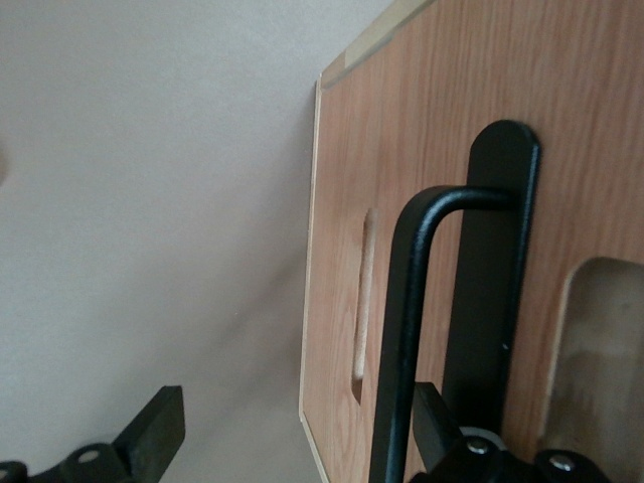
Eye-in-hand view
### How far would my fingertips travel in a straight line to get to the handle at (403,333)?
62 mm from the fingertips.

